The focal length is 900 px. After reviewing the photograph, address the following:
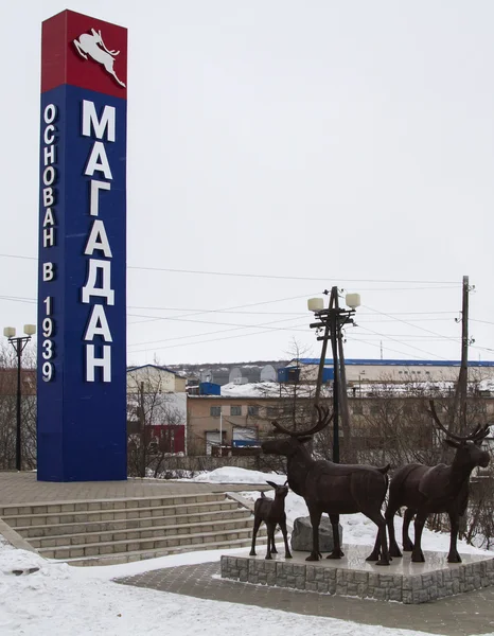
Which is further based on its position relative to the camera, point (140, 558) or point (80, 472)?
point (80, 472)

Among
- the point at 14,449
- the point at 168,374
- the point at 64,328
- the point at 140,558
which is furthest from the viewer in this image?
the point at 168,374

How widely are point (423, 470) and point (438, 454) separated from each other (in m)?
15.1

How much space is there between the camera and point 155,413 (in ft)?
176

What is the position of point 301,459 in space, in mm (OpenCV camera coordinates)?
(740, 1918, 12227)

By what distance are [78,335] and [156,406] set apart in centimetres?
3215

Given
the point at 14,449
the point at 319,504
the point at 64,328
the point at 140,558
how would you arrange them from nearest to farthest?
1. the point at 319,504
2. the point at 140,558
3. the point at 64,328
4. the point at 14,449

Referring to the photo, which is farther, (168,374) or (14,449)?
(168,374)

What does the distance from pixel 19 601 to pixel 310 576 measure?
359cm

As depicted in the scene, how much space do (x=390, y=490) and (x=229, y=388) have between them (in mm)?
59527

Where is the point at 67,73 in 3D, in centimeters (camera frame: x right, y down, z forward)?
(-452, -614, 2267)

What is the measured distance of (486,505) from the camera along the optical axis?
26484mm

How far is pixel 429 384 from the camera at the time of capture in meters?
53.2

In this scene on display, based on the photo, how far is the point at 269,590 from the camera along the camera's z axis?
456 inches

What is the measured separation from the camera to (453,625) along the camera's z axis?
954 cm

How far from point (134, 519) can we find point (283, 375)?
53.3 meters

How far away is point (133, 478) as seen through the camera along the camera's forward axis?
2436 centimetres

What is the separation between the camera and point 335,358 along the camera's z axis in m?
22.1

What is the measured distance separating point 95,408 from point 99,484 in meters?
2.17

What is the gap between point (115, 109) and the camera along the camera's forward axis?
77.2 ft

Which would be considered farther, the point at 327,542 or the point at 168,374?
the point at 168,374

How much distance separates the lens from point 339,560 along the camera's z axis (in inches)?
469

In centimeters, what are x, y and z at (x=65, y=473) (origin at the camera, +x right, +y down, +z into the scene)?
(-437, 373, 2169)
